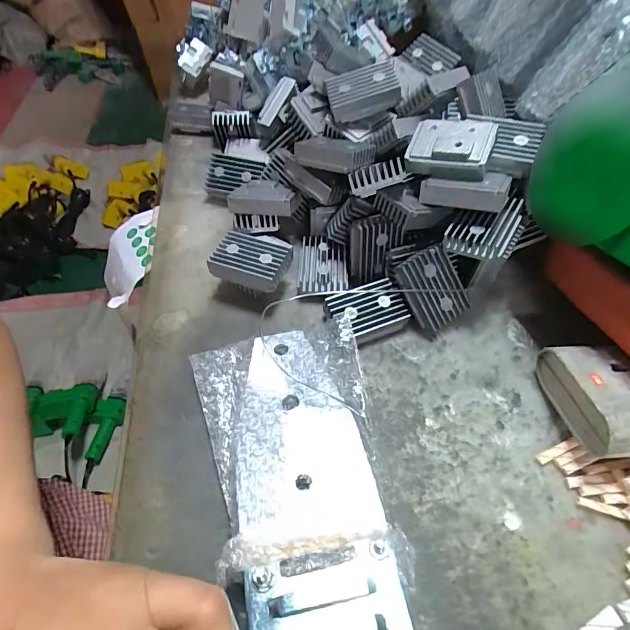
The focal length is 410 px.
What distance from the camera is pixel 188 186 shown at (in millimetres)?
338

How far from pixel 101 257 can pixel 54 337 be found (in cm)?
29.7

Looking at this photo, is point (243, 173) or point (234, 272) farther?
point (243, 173)

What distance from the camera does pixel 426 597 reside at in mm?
174

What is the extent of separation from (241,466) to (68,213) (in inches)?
61.66

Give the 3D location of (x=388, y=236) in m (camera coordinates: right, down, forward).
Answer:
(0.045, -0.049, 0.254)

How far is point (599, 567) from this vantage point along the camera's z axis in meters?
0.181

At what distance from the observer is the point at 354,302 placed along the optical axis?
0.249m

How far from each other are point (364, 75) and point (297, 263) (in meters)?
0.131

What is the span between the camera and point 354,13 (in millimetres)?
394

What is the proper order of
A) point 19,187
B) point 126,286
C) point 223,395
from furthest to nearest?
point 19,187, point 126,286, point 223,395

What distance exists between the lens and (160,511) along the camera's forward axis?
19.4cm

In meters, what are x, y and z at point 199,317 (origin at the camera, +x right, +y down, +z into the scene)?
(-0.075, 0.002, 0.264)

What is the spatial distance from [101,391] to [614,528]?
112.0cm

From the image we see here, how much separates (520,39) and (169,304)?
11.29 inches

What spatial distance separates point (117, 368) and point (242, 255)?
44.07 inches

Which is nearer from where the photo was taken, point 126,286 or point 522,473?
point 522,473

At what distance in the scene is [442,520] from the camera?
192 millimetres

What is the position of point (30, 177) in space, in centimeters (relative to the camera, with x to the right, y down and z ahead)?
(-98.0, -47.4, 140.7)

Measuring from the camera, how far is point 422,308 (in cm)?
24.8

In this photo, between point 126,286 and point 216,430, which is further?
point 126,286

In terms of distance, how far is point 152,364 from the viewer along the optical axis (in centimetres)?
24.4

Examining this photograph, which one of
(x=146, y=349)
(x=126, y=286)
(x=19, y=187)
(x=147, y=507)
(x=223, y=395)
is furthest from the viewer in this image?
(x=19, y=187)
